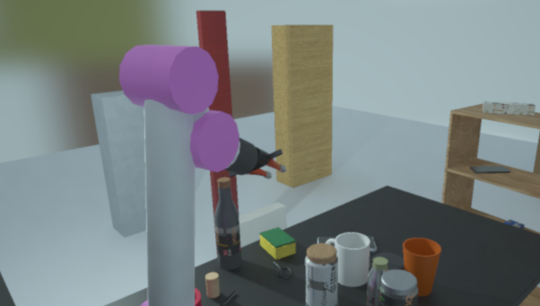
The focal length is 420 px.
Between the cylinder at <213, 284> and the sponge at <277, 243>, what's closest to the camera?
From the camera's viewpoint, the closer of the cylinder at <213, 284> and the sponge at <277, 243> is the cylinder.
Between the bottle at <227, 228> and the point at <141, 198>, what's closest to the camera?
From the camera's viewpoint, the closer of the bottle at <227, 228> and the point at <141, 198> is the bottle at <227, 228>.
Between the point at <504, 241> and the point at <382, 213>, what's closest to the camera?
From the camera's viewpoint, the closer of the point at <504, 241> and the point at <382, 213> is the point at <504, 241>.
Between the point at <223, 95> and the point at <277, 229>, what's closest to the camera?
From the camera's viewpoint, the closer of the point at <223, 95> and the point at <277, 229> is the point at <277, 229>.
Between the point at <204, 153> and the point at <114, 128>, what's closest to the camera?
From the camera's viewpoint, the closer of the point at <204, 153> and the point at <114, 128> is the point at <204, 153>.
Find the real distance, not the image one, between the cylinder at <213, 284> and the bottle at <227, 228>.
The direct distance between the cylinder at <213, 284> and the bottle at <227, 228> works out to 141 millimetres.
